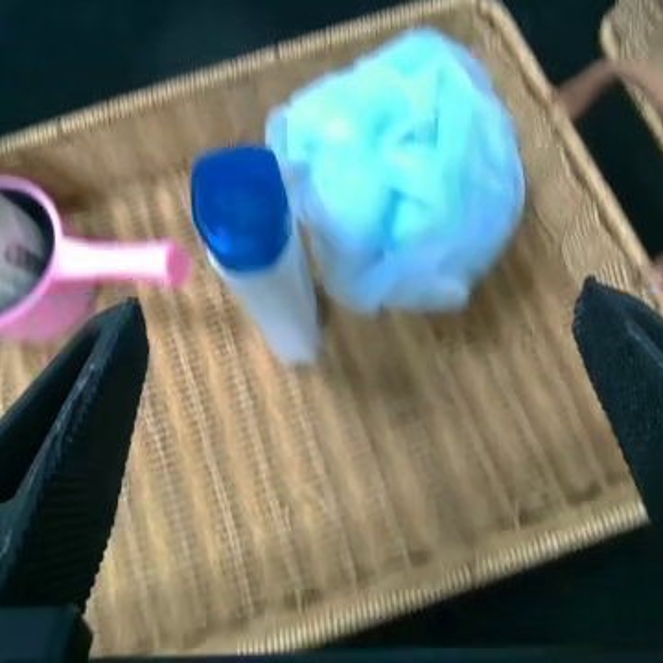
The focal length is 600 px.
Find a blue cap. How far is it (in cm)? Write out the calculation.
Location: (236, 186)
Edge pixels: (228, 148), (252, 269)
Size in pixels = sqrt((252 - 228)^2 + (269 - 148)^2) = 123 px
Real size ≈ 4.2 cm
Depth = focal length * real size / size in pixels = 600 * 4.2 / 123 = 20.5 cm
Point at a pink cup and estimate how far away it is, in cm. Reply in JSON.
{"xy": [48, 314], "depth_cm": 33.9}
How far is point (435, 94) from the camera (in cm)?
27.2
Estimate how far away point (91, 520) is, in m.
0.091
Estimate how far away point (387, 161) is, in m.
0.270
